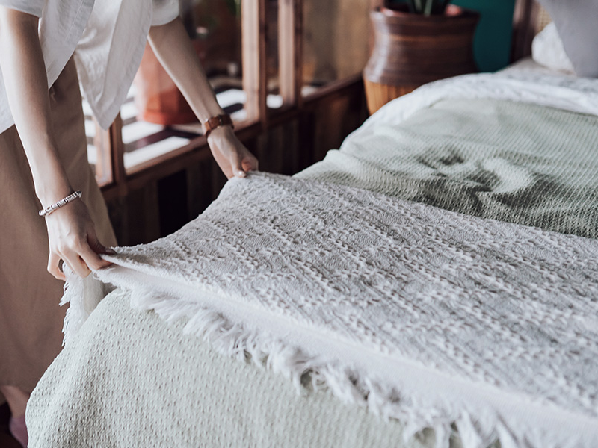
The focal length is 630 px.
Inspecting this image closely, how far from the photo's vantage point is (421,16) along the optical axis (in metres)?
2.23

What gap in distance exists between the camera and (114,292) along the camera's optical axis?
0.76 m

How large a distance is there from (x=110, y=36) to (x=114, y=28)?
0.02m

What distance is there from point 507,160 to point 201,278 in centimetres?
69

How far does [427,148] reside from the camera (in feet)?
4.00

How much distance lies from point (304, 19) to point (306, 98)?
1.07 feet

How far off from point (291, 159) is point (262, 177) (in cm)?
152

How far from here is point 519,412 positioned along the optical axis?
1.78ft

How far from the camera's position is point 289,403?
614 mm

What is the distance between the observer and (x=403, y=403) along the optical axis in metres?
0.58

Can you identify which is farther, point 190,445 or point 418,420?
point 190,445

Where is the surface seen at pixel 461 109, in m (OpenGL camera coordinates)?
(0.38, 0.27, -1.48)

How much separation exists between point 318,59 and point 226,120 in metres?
1.63

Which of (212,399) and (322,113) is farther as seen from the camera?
(322,113)

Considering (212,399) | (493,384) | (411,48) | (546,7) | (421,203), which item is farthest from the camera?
(411,48)

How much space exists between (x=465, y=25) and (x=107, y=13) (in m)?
1.56

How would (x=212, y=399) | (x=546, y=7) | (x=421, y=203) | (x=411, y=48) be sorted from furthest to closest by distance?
(x=411, y=48)
(x=546, y=7)
(x=421, y=203)
(x=212, y=399)

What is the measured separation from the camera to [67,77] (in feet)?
3.64

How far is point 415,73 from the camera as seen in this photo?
7.47 ft

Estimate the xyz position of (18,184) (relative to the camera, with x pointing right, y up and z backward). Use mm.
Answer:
(-486, 68, -1075)

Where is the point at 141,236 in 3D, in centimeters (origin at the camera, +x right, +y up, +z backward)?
(-47, -4, -185)

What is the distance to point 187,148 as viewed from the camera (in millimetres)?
1931
